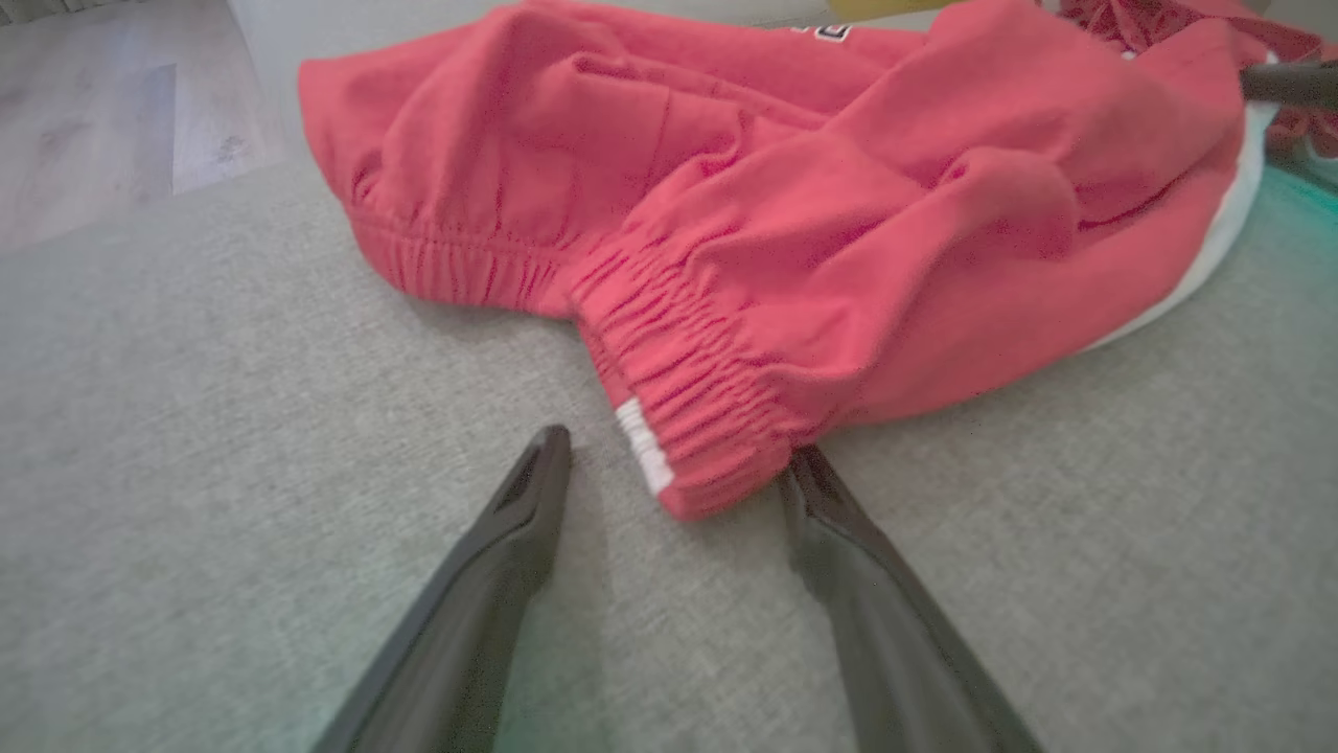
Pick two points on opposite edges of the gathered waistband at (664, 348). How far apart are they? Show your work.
Real span ≈ 5.7 cm
Edge pixels: (611, 245), (742, 497)
Span in the image = sqrt((742 - 611)^2 + (497 - 245)^2) = 284 px
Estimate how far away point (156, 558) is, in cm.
8.9
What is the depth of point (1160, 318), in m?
0.133
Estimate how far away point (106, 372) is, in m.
0.119
